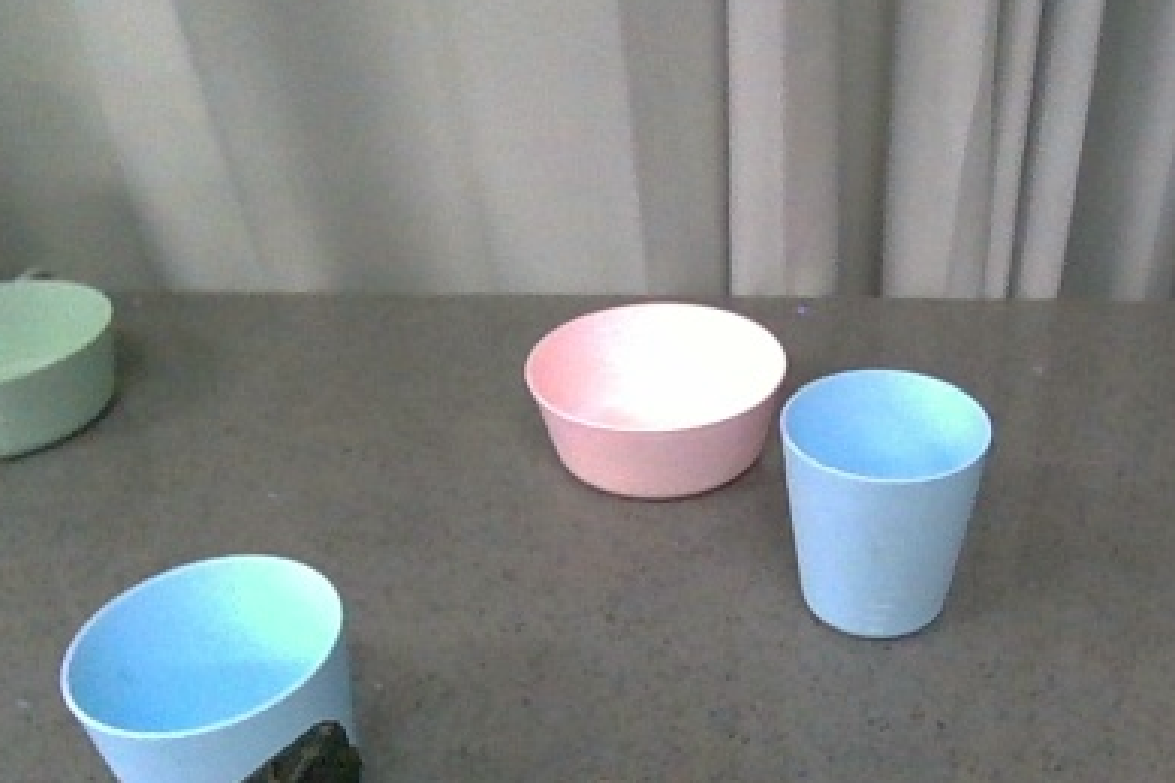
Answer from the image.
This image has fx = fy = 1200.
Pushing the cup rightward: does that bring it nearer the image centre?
no

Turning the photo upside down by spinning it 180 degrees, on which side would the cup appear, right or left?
left

